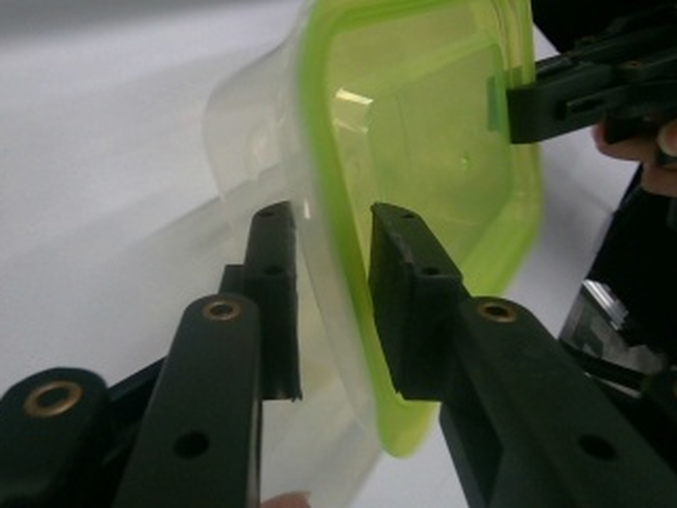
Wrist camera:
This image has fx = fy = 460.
estimated 3D distance, the spot at (49, 128) to the spot at (85, 458) (mm): 128
the spot at (58, 92) distance from lens (mm): 149
the spot at (343, 257) camera depth (mm): 104
the spot at (273, 276) depth from viewpoint (mm): 83
